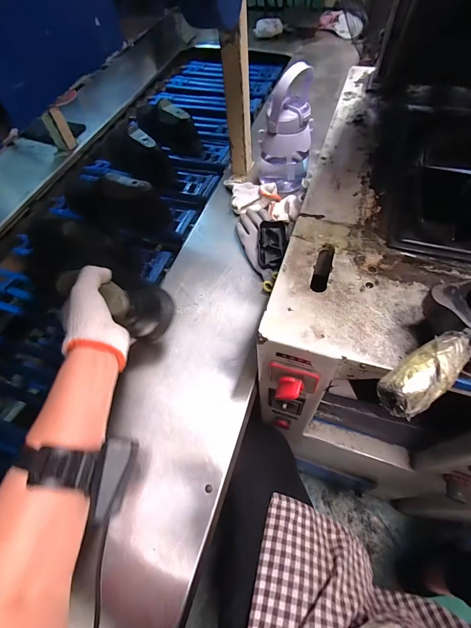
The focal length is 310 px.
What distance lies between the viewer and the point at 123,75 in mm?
1336

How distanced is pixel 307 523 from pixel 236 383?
256 mm

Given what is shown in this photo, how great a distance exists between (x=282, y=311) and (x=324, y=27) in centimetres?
148.3

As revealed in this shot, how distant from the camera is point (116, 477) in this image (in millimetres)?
291

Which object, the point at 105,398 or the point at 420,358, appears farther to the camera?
the point at 105,398

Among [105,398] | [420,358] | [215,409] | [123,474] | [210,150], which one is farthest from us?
[210,150]

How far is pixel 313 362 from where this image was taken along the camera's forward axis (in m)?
0.347

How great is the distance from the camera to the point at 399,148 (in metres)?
0.495

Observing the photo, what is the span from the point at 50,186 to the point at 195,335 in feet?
2.161

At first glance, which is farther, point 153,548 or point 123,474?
point 153,548

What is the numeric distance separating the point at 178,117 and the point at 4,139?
68.2 centimetres

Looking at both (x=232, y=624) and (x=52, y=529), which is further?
(x=232, y=624)

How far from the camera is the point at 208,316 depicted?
0.546 m

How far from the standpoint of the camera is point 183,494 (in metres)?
0.405

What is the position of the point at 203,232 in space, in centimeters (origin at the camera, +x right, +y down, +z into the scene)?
(-6.9, -17.4, 65.7)

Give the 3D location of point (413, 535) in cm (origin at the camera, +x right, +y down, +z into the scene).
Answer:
(61.3, 76.5, 106.0)

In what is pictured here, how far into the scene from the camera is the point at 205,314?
1.796 feet

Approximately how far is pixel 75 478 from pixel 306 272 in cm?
33.1

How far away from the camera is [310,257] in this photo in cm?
39.8

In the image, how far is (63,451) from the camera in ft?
0.930

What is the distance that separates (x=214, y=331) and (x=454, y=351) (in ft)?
1.168

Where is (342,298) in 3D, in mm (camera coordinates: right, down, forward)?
(126, -18, 360)

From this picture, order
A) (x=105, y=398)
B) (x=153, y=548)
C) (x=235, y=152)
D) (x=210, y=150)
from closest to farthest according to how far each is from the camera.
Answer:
(x=105, y=398) → (x=153, y=548) → (x=235, y=152) → (x=210, y=150)
